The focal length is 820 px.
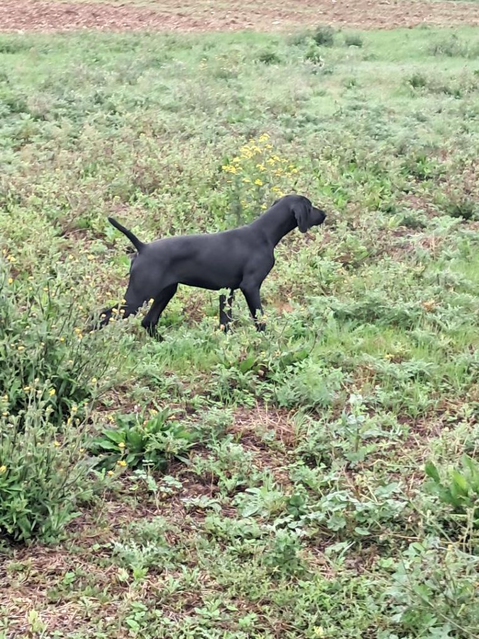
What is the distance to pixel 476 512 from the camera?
3852 mm

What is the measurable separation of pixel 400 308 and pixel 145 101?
6990 millimetres

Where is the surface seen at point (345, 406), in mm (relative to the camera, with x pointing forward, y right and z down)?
(5078, 655, 536)

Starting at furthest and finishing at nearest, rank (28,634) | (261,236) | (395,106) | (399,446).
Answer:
(395,106) > (261,236) > (399,446) > (28,634)

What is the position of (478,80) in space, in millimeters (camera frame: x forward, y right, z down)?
(13766, 3986, -3986)

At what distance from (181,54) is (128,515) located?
1386cm

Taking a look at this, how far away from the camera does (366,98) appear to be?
1262cm

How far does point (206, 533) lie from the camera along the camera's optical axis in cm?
395

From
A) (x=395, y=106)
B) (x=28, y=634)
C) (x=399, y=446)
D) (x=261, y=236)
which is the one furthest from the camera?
(x=395, y=106)

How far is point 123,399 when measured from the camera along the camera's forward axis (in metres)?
5.09

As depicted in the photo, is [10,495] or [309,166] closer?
[10,495]

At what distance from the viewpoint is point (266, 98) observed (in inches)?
491

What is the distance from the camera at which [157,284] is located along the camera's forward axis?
17.7 feet

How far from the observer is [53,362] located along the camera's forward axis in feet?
14.9

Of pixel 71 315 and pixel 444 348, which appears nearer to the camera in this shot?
pixel 71 315

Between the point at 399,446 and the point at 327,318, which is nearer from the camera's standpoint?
the point at 399,446

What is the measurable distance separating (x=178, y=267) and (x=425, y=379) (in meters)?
1.78

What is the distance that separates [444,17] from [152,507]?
21.8 metres

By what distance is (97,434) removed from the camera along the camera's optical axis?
14.9 feet

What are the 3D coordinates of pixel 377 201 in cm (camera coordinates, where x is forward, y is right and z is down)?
(870, 145, -124)

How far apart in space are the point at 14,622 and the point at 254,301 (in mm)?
2889

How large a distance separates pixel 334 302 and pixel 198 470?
2.39 m

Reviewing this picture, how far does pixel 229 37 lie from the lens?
720 inches
